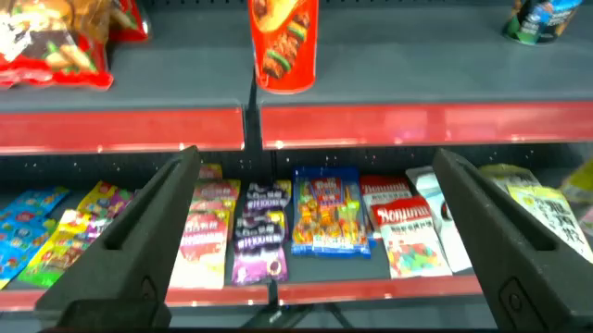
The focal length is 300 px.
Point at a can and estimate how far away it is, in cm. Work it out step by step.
Location: (283, 18)
Opposite edges: (253, 46), (315, 46)
Span in pixels = 315 - 253 = 62 px
True span ~ 6.0 cm
Depth = focal length * true span / span in pixels = 300 * 6.0 / 62 = 29.0 cm
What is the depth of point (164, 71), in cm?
35.2
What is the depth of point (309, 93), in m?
0.31
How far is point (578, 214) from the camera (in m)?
0.68
